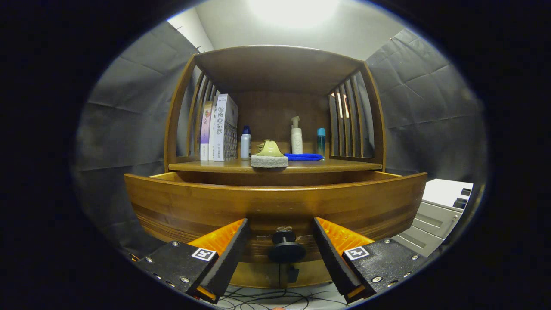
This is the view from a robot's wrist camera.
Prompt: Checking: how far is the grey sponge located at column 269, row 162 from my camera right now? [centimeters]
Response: 25.2

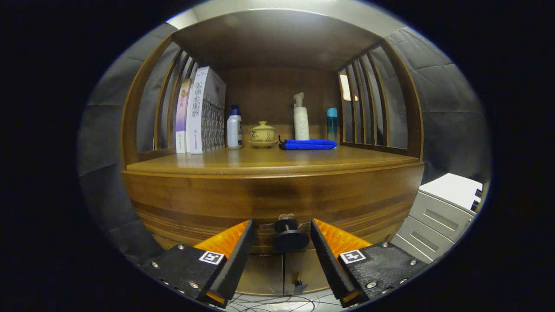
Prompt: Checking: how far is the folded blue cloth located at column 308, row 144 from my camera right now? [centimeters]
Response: 33.0

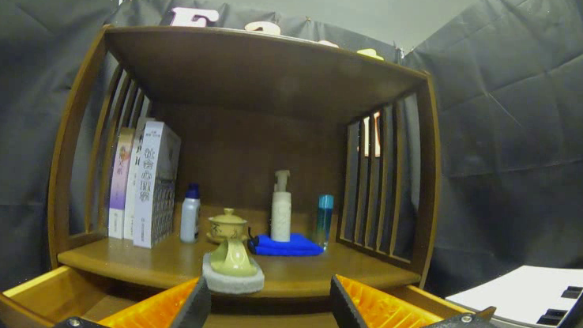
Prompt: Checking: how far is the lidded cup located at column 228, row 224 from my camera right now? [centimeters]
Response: 47.8

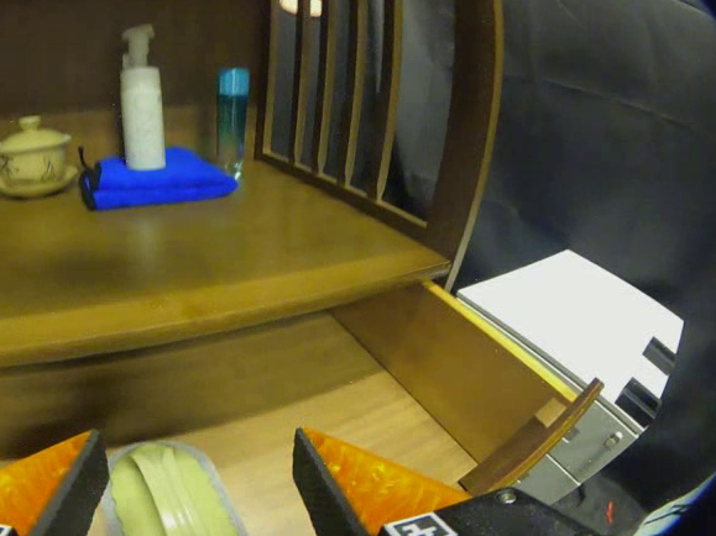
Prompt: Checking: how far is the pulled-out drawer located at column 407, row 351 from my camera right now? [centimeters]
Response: 31.7

